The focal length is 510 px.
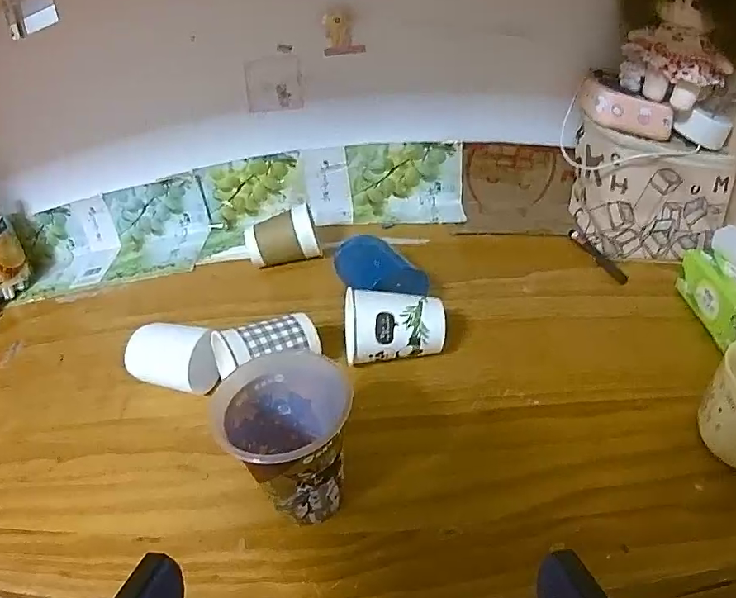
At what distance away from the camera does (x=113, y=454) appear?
0.416m

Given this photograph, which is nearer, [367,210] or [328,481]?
[328,481]

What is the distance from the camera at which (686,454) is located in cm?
36.7

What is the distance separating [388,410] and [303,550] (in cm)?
14.6

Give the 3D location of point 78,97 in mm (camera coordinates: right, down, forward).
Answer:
(-387, -302, 589)

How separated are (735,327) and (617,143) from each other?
242 mm

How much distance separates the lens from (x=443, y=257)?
61.7 cm

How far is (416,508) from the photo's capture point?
1.161ft

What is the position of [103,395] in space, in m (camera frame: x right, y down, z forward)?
(-0.278, 0.089, 0.480)

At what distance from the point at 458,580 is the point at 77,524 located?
1.053 ft

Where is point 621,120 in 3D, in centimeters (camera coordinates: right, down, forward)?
(28.9, -22.5, 52.2)

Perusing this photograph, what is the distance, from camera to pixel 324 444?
28.0cm

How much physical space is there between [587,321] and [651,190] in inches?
7.61

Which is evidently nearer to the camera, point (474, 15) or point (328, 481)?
point (328, 481)

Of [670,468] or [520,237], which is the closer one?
[670,468]

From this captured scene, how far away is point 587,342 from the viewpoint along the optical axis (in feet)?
1.591

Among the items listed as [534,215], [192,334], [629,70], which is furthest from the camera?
[534,215]

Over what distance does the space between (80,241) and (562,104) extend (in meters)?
0.733

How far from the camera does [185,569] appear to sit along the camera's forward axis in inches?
12.70

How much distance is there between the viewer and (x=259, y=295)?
58.4cm

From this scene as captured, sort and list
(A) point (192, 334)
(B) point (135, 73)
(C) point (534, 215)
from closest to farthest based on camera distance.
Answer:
(A) point (192, 334) → (B) point (135, 73) → (C) point (534, 215)

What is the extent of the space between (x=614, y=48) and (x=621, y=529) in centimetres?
58.1

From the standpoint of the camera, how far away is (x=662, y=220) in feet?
1.833
